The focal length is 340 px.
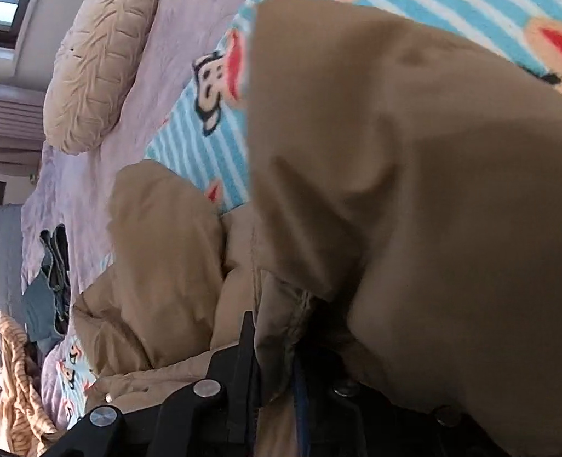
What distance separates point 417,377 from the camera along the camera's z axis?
0.253 feet

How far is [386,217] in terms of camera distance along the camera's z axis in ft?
0.245

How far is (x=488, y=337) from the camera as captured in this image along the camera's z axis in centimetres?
6.4

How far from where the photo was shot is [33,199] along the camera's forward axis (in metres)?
1.197

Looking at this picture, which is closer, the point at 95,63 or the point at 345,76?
the point at 345,76

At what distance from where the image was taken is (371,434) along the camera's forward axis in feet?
0.191

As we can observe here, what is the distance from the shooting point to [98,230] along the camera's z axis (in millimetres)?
495

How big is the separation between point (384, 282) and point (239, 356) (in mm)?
46

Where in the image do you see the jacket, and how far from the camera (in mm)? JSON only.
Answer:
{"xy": [474, 221], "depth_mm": 61}

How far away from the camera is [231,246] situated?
17.7 cm

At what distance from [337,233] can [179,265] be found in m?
0.111

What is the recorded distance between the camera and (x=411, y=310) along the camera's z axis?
0.074 meters

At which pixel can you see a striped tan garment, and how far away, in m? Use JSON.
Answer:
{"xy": [19, 380], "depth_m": 0.777}

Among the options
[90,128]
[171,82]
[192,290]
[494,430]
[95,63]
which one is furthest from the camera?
[90,128]

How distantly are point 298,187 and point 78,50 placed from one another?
476mm

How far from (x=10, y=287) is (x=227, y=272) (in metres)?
1.509

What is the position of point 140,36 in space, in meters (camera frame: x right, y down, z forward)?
(-0.200, -0.278, 0.397)

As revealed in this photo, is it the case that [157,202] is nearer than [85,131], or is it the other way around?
[157,202]

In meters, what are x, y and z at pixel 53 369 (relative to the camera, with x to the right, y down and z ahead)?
(-0.715, 0.440, 0.812)
